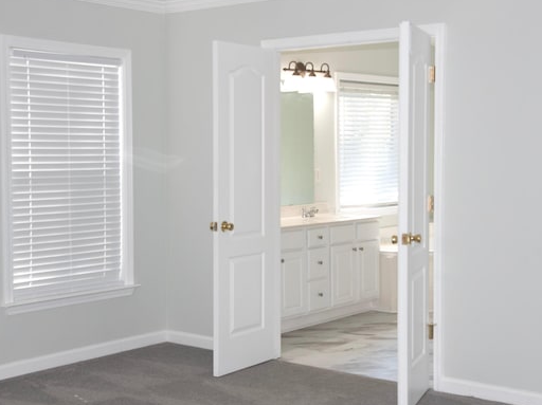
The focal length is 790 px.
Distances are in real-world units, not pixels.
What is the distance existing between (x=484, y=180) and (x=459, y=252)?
0.44 metres

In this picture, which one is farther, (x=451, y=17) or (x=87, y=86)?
(x=87, y=86)

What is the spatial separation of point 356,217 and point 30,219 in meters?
2.94

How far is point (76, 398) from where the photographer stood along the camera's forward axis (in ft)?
14.9

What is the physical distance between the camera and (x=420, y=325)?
14.6 feet

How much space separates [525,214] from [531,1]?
3.77ft

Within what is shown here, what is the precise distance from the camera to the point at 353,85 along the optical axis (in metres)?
7.27

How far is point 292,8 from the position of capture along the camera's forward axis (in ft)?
16.9

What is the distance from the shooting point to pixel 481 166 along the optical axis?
4.43 meters

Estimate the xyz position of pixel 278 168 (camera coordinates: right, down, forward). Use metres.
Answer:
(0.05, -0.23, 5.32)

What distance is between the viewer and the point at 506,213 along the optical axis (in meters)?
4.37

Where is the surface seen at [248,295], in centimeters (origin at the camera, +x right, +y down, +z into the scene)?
(-15, 60, 511)

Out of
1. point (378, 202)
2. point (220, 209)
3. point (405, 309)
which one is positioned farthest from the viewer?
point (378, 202)

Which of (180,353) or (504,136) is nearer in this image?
(504,136)

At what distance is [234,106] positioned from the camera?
4.92 m

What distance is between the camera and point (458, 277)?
4.53 meters

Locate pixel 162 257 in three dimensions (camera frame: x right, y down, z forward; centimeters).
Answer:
(-80, 41, 585)

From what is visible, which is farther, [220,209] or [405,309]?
[220,209]

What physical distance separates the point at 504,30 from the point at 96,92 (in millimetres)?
2699

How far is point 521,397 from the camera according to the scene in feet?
14.3

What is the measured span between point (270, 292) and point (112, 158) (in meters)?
1.44

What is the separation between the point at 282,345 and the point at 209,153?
149 cm

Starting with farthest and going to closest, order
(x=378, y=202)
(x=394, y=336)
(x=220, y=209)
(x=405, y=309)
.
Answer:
(x=378, y=202) > (x=394, y=336) > (x=220, y=209) > (x=405, y=309)
